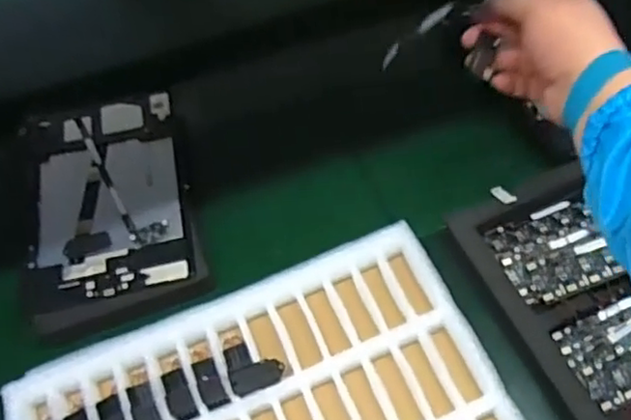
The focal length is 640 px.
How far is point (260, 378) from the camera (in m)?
0.479
